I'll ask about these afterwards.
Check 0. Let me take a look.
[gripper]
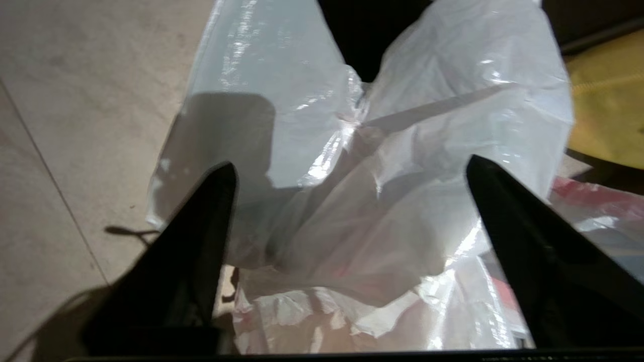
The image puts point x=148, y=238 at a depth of 500 millimeters.
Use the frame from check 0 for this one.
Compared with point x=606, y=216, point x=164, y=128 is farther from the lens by 241 millimeters.
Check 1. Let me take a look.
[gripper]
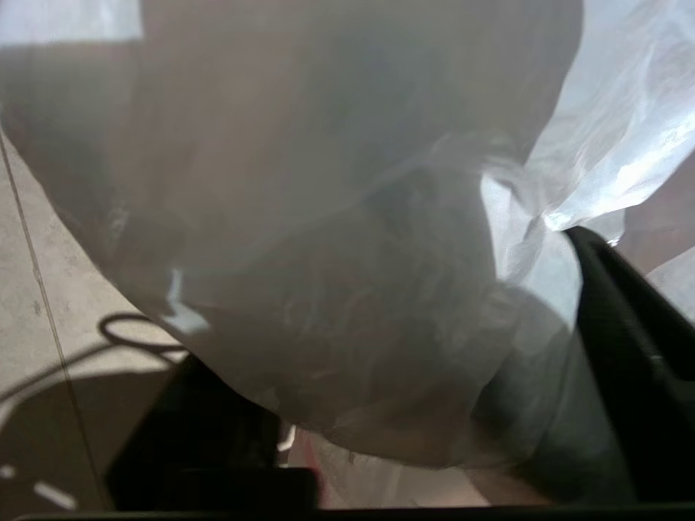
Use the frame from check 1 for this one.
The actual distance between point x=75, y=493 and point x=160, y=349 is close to 144 millimeters.
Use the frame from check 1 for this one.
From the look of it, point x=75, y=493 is 405 millimeters from the camera.
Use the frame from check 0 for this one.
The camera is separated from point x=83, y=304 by 488 millimeters.
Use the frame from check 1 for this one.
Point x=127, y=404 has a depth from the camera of 395 millimeters.
